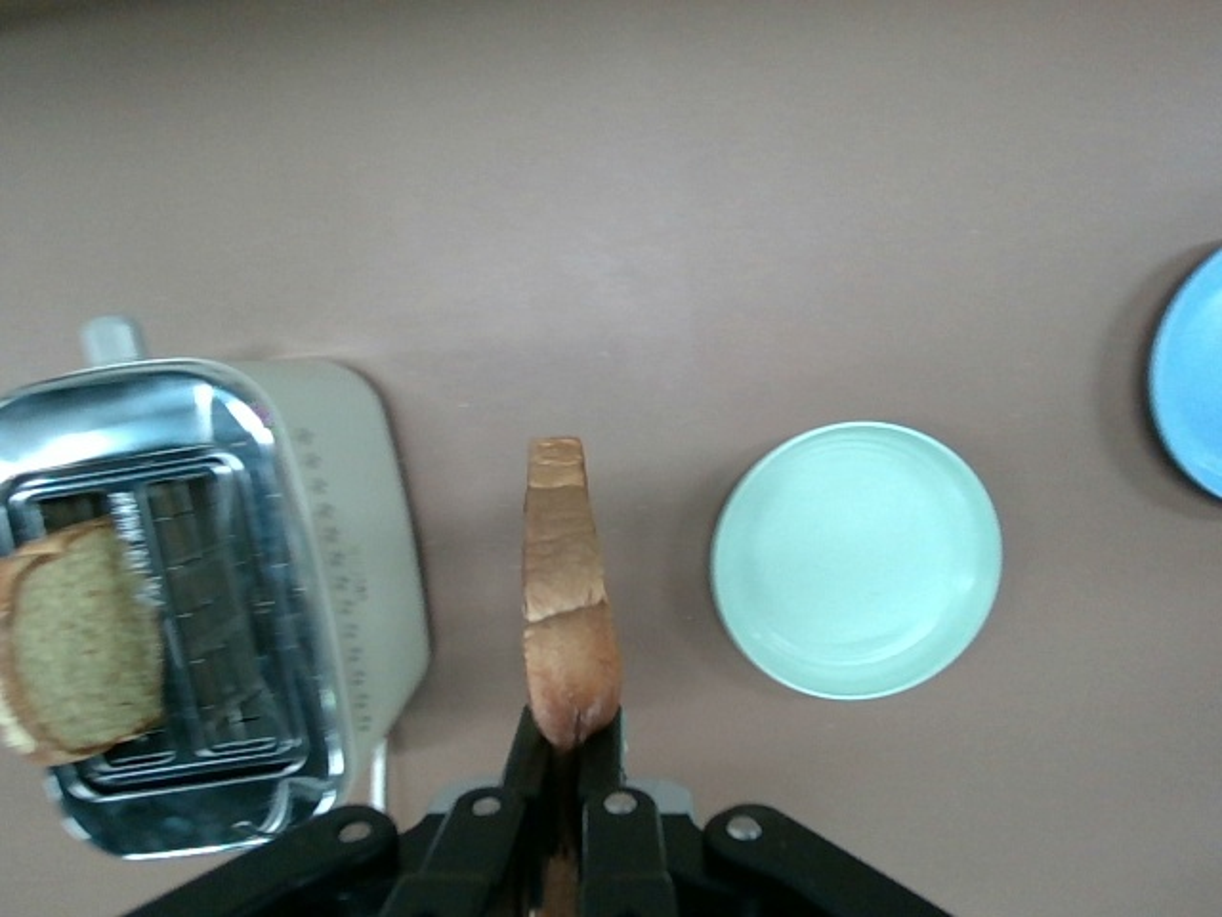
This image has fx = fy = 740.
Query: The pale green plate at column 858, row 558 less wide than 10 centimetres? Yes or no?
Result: No
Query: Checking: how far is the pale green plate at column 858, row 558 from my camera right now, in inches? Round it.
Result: Roughly 21 inches.
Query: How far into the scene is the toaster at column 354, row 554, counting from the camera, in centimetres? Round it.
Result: The toaster at column 354, row 554 sits about 41 centimetres away.
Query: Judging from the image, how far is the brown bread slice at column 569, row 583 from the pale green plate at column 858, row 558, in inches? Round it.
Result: The distance is about 16 inches.
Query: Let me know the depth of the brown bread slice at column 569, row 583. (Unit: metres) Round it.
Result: I'd say 0.16 metres.
